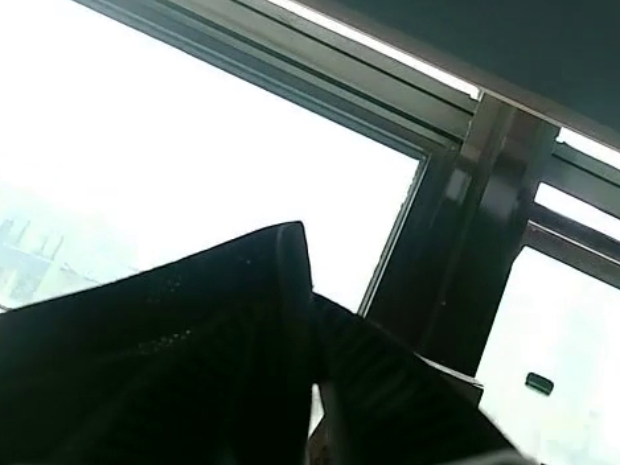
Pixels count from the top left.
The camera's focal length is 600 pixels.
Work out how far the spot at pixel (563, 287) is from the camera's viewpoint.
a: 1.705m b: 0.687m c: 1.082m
c
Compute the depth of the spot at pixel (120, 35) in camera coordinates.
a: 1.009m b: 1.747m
a
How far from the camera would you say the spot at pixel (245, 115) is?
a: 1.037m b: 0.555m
a
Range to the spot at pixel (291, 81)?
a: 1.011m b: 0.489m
a
